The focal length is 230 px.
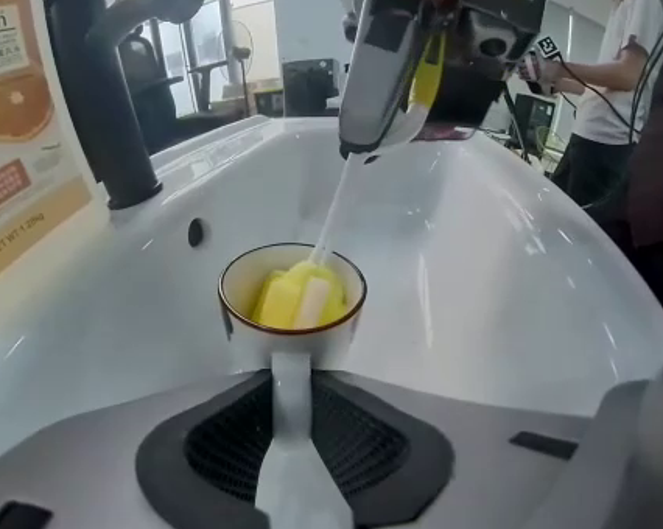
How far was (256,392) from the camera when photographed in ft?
0.270

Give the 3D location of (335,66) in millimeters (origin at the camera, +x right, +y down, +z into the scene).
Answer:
(129, -2305, 2239)

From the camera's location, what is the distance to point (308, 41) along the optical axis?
2.446 meters

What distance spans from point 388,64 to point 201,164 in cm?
19.4

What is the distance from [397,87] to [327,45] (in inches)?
145.30

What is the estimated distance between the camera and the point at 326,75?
2310 mm

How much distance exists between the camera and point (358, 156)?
136mm

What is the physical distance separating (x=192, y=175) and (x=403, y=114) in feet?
0.601

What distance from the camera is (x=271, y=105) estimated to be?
311.4 centimetres

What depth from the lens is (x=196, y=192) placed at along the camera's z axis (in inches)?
6.45

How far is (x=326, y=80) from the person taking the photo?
2.354 meters

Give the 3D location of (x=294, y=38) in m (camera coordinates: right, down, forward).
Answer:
(-0.377, -3.147, 2.426)

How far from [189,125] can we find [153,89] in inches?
9.32

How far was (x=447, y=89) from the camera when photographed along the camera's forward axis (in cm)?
14.3

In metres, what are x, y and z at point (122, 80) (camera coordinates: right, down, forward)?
(-0.147, -0.137, 0.100)

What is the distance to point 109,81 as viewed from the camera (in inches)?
3.59
